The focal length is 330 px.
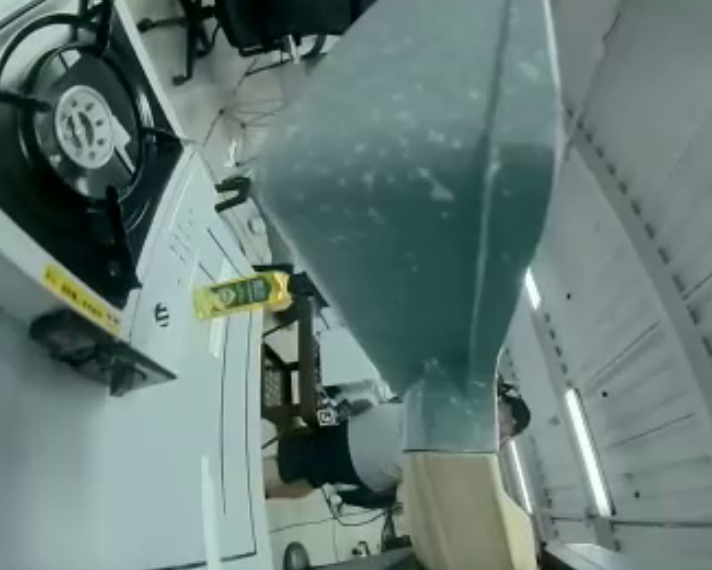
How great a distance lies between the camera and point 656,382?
1693 millimetres

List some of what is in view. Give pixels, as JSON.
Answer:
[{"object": "handle", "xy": [474, 562]}, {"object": "burner", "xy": [64, 128]}, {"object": "pan", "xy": [415, 147]}]

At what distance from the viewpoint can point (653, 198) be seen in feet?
5.816

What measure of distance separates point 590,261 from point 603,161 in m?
0.968

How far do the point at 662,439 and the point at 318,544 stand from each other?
9.622ft

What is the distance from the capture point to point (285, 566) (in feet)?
5.902

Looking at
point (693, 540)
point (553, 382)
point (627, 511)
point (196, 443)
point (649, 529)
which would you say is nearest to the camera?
point (196, 443)

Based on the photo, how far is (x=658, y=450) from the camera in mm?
1567

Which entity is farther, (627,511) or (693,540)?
(627,511)

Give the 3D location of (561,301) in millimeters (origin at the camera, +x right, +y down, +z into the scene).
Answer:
(2337, 94, 3354)

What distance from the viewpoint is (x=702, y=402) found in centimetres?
107.2

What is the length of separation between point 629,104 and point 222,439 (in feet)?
10.417

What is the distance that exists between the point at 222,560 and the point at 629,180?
3.112m

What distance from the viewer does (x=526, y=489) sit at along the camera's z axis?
3445 mm

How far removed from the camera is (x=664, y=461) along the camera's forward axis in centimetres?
147.5

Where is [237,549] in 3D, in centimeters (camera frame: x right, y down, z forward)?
(-22.6, 39.3, 44.8)

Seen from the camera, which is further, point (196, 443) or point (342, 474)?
point (342, 474)

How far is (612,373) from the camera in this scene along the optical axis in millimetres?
2301
